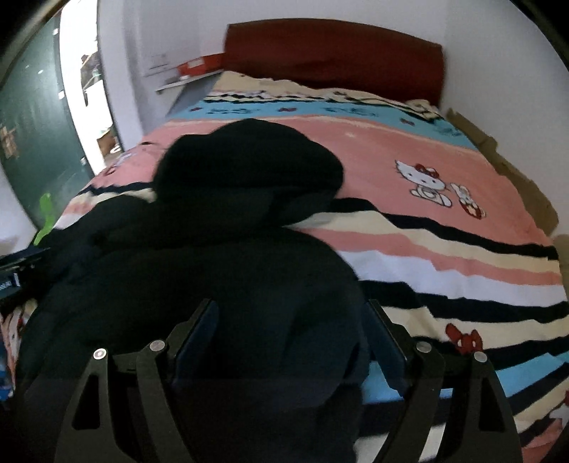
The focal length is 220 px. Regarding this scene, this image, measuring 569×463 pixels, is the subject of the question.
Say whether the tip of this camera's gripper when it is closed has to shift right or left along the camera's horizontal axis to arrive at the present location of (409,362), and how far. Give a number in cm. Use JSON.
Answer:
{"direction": "right", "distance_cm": 4.3}

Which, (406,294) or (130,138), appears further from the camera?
(130,138)

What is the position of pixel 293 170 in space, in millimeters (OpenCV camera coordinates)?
(9, -131, 388)

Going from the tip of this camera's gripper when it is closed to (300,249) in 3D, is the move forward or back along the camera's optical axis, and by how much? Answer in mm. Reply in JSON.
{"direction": "forward", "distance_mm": 151}

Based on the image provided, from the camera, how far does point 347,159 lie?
1.744 ft

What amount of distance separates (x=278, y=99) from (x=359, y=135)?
1.856ft

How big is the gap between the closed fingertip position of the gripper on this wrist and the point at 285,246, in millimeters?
156

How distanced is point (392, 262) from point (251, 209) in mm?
220

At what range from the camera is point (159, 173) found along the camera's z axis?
31.7 cm

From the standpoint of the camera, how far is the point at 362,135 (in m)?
0.651

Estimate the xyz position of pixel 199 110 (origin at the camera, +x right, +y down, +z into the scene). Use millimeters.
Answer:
(-461, -676, 915)

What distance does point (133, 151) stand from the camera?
0.617 meters

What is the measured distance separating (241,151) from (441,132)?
0.936 m

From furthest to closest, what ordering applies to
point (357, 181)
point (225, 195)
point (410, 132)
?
point (410, 132) → point (357, 181) → point (225, 195)

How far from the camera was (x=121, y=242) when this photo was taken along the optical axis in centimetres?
27.0

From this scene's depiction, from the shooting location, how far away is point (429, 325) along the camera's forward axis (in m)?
0.220

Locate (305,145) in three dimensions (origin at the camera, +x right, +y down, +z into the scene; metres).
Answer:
(0.031, -0.188, 0.396)

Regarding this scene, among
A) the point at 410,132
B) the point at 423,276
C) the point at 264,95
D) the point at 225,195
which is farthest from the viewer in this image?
the point at 264,95

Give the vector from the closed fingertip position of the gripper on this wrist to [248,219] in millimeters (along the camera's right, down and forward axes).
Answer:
(-59, -70, 182)

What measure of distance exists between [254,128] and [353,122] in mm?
530

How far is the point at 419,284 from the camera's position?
26.8 centimetres

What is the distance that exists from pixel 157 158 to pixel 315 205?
0.510m

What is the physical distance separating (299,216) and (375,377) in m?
0.251

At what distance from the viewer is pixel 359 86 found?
1.064 metres

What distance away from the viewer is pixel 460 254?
31.3cm

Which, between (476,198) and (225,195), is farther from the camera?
(476,198)

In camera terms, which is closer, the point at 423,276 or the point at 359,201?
the point at 423,276
